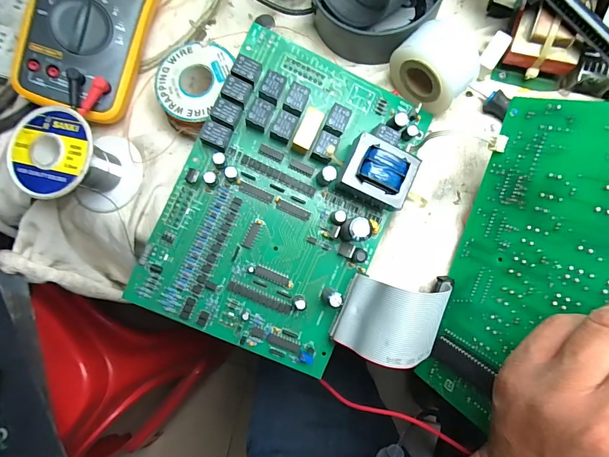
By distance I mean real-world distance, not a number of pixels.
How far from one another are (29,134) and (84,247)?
13.3cm

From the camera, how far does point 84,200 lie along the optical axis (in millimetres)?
317

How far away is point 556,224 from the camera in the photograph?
0.222 m

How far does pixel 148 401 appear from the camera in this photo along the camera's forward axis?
92.6 centimetres

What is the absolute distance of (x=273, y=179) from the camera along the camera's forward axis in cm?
28.1

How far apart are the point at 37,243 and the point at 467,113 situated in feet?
1.218

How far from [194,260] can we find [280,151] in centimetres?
10.4

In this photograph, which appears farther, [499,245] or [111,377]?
[111,377]

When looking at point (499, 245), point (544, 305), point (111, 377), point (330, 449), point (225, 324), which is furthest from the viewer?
point (111, 377)

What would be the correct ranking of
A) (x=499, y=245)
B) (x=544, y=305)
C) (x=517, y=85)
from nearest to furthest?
(x=544, y=305) → (x=499, y=245) → (x=517, y=85)

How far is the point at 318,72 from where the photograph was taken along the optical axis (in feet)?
0.942

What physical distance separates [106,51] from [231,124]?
0.131 m

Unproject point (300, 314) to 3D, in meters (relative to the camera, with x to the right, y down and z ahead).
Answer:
(-0.003, 0.066, 0.284)

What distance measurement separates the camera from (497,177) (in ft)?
0.825

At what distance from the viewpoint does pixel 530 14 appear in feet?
0.910

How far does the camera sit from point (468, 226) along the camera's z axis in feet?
0.881

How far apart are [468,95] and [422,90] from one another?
4.9 cm

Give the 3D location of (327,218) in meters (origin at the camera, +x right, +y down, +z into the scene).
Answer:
(0.018, -0.007, 0.287)

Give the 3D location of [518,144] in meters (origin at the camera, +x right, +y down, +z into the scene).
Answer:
(0.140, -0.055, 0.241)

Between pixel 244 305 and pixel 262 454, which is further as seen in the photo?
pixel 262 454

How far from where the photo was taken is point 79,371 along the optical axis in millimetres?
508

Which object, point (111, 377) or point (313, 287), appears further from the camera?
point (111, 377)

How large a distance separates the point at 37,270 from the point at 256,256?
189 millimetres
